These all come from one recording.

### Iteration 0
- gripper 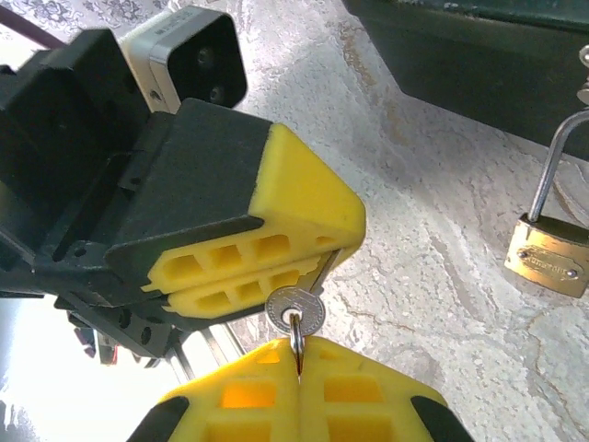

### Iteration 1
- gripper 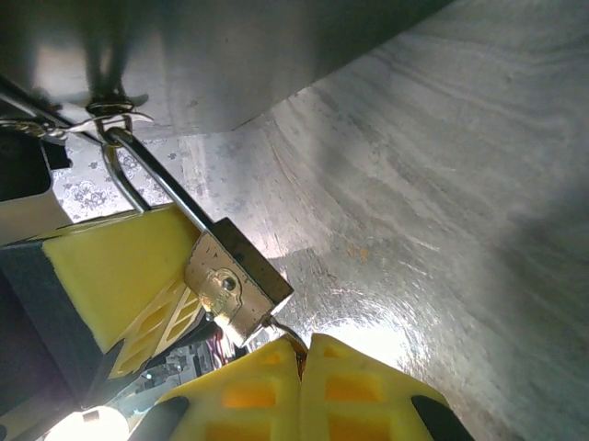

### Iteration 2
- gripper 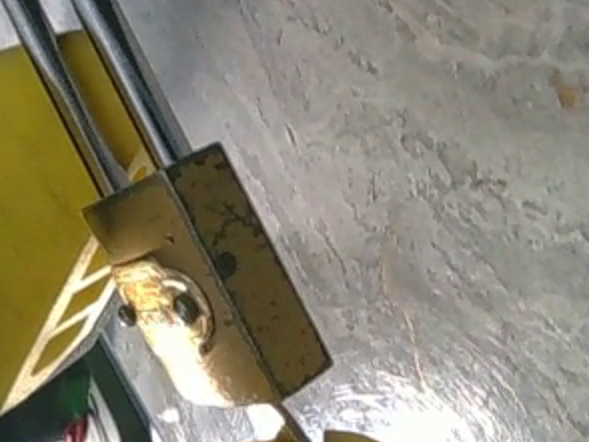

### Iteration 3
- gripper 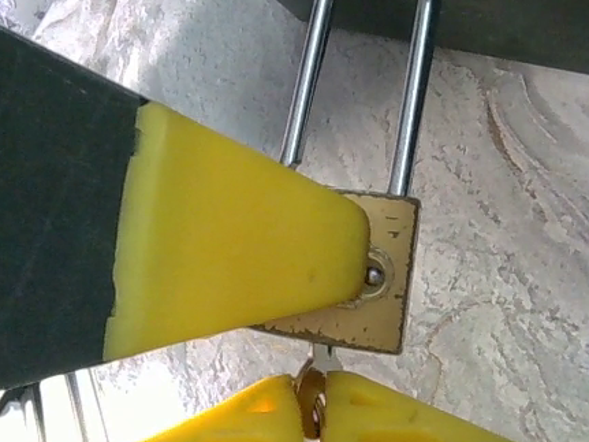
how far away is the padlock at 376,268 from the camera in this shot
~0.086 metres
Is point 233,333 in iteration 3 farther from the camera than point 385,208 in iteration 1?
yes
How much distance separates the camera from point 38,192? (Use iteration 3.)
~0.071 metres
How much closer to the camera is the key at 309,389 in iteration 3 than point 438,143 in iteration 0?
0.117 metres
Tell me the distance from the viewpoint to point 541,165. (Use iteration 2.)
~0.094 metres
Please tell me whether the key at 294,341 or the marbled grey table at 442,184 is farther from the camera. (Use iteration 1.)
the key
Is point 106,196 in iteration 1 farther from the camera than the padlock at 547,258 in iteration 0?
yes
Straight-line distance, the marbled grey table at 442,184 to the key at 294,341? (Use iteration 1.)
~0.051 metres
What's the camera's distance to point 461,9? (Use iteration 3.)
~0.136 metres
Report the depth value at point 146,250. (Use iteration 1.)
~0.099 metres
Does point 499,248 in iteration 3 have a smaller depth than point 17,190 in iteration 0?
no
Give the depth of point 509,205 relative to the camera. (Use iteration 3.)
~0.135 metres
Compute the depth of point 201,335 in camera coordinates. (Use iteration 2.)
~0.086 metres
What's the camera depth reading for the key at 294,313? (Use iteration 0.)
~0.086 metres
